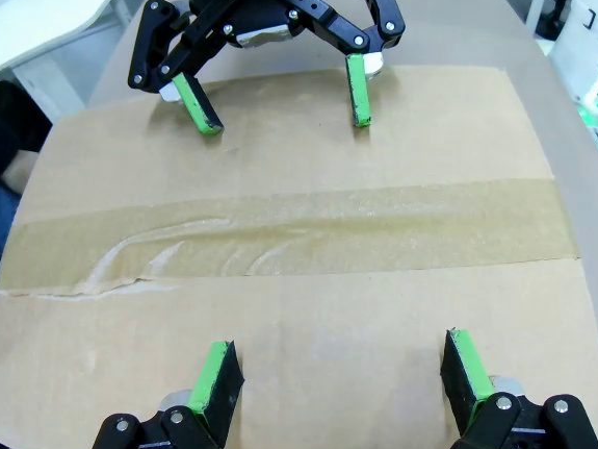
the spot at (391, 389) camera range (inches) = 5.5
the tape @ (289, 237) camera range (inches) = 7.1
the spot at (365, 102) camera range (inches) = 7.6
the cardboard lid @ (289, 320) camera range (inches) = 6.3
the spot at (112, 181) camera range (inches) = 8.5
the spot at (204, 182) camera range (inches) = 8.1
